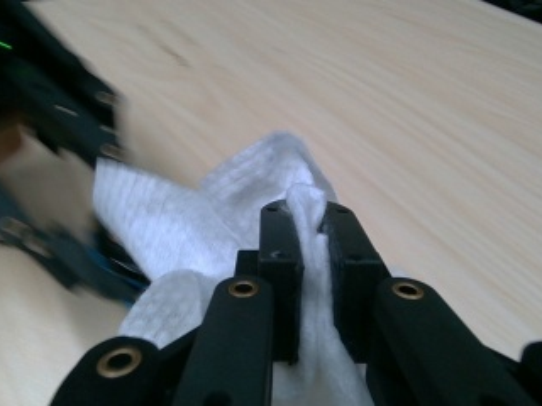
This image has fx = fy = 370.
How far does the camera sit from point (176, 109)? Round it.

0.27 m

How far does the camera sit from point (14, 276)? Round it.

0.18 m

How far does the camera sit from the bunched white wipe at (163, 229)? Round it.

0.12 m

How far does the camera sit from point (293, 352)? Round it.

0.08 m

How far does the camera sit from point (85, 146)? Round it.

0.14 m

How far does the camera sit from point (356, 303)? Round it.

0.08 m

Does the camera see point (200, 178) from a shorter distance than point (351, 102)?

yes

